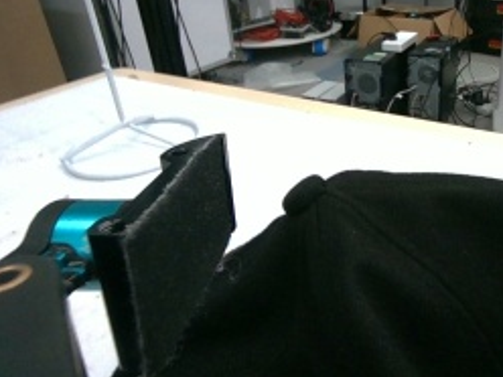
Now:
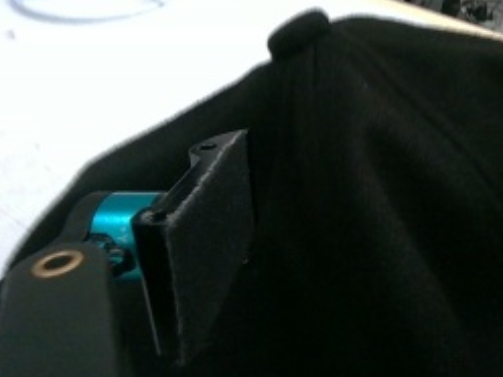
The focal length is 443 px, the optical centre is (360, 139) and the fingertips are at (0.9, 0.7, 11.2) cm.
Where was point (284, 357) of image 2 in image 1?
out of view
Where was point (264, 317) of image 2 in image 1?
out of view
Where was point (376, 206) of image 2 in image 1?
[367, 322]
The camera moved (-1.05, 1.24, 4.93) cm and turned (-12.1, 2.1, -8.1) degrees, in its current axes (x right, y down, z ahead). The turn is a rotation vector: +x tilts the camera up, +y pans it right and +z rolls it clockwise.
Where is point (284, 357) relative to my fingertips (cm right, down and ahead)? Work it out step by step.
In image 1: out of view, so can't triangulate
Depth by eye ≈ 15.2 cm
Right of the camera = (x - centre x) × depth / focal length = (284 - 360) × 15.2 / 443 = -2.6 cm
Down from the camera = (y - centre y) × depth / focal length = (357 - 139) × 15.2 / 443 = 7.5 cm
Offset = (right, down, depth) - fingertips = (-2.6, 7.5, 15.2) - (0.9, 0.7, 11.2) = (-3.5, 6.8, 4.0) cm
Is that point where the fingertips would close? no
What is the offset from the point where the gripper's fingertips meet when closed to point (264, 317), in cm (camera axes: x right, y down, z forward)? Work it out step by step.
In image 1: out of view, so can't triangulate
Depth by eye ≈ 15.4 cm
Right of the camera = (x - centre x) × depth / focal length = (264 - 360) × 15.4 / 443 = -3.3 cm
Down from the camera = (y - centre y) × depth / focal length = (317 - 139) × 15.4 / 443 = 6.2 cm
Offset = (right, down, depth) - fingertips = (-3.3, 6.2, 15.4) - (0.9, 0.7, 11.2) = (-4.2, 5.5, 4.2) cm
Is that point where the fingertips would close? no
